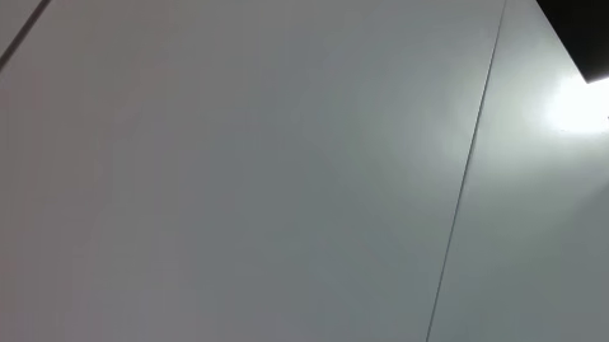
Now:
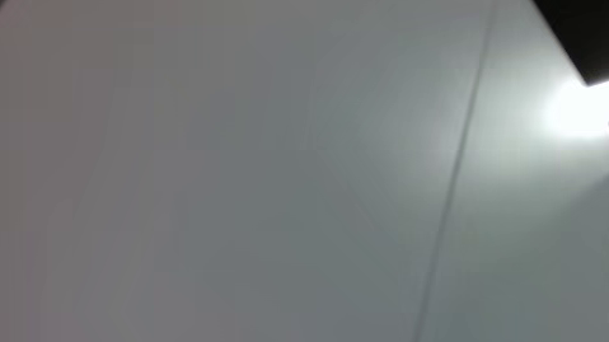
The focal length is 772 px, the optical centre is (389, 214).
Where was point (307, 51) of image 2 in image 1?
[319, 56]
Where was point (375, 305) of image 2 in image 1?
[384, 310]
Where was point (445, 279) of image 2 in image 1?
[453, 283]
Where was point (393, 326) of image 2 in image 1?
[401, 330]
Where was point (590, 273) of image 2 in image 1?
[594, 275]
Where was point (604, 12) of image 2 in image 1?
[606, 7]
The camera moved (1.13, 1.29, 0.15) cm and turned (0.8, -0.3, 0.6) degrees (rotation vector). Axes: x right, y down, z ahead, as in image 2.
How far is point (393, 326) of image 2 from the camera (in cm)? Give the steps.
Match in image 1: (401, 330)
Lens distortion: small
Without the rotation = (401, 330) rotated by (-0.8, 0.3, -0.6) degrees = (406, 341)
Parallax in y = 341 - 326 = 15 px
Pixels from centre = 341 - 214 = 127 px
Depth = (focal length * move down - pixels from centre * move ahead) / parallax = (772 * 1.29 - 127 * 0.15) / 15 = (995.88 - 19.05) / 15 = 976.83 / 15 = 65.1 cm
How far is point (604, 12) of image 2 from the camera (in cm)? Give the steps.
Match in image 1: (606, 7)
Lens distortion: small
Without the rotation = (606, 7) rotated by (-0.8, 0.3, -0.6) degrees = (607, 16)
Parallax in y = 16 - 12 = 4 px, too small to triangulate
Estimated depth ~ 305.0 cm
